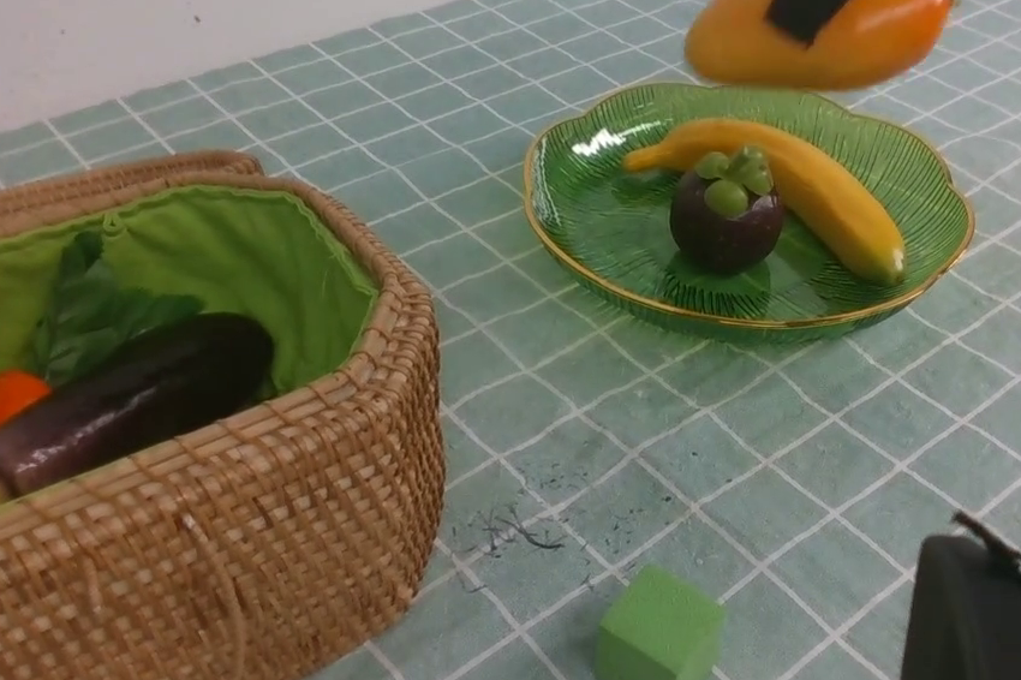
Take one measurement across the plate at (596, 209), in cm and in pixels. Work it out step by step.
Actual size ≈ 24.5 cm
Opposite edges: (525, 199), (973, 229)
Size in the image = √((973 - 525)² + (229 - 199)²) = 449 px
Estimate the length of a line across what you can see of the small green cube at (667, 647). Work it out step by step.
Actual size ≈ 4.4 cm
Opposite edges: (609, 610), (708, 673)
Size in the image = √((708 - 609)² + (673 - 610)²) = 117 px
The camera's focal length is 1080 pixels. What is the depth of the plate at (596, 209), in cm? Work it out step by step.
Distance from the camera = focal length · actual size / size in the image = 1080 · 24.5 / 449 = 58.9 cm
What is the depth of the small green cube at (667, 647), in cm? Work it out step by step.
Distance from the camera = focal length · actual size / size in the image = 1080 · 4.4 / 117 = 40.6 cm
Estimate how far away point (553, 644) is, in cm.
42.2
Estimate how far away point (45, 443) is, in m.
0.38
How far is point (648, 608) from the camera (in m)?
0.40
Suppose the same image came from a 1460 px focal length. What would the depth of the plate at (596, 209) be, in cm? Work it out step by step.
Distance from the camera = focal length · actual size / size in the image = 1460 · 24.5 / 449 = 79.7 cm
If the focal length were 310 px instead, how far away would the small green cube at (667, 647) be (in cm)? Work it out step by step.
Distance from the camera = focal length · actual size / size in the image = 310 · 4.4 / 117 = 11.7 cm
